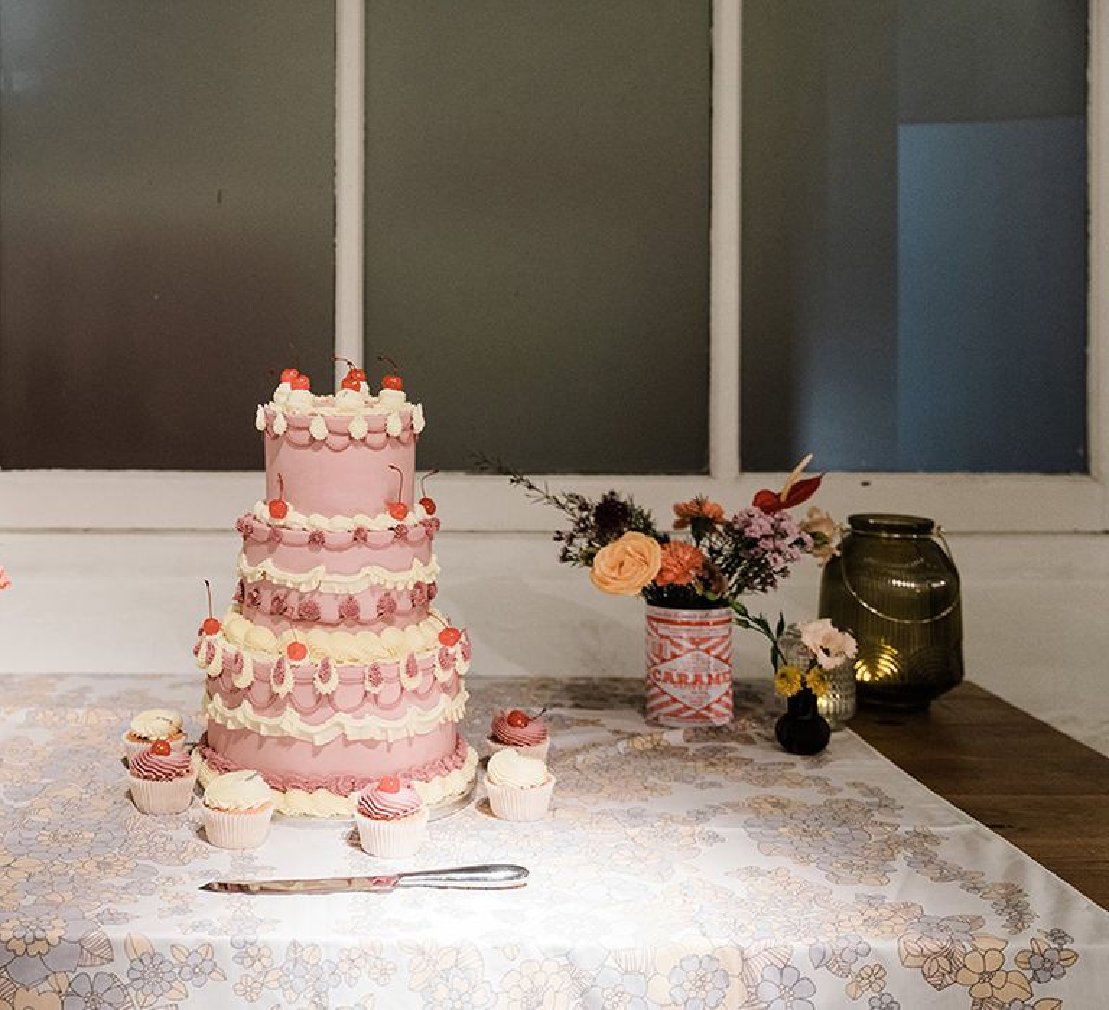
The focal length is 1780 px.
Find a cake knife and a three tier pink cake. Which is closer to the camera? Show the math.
Cake knife: at (386, 883), depth ≈ 153.2 cm
Three tier pink cake: at (338, 615), depth ≈ 170.3 cm
Depths: 153.2 < 170.3
Answer: cake knife
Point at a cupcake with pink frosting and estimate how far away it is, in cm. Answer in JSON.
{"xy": [162, 779], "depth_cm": 168.1}
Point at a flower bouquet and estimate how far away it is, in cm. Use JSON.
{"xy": [690, 579], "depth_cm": 194.6}
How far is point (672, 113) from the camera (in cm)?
238.3
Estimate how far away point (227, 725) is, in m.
1.715
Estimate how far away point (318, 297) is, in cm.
238.4
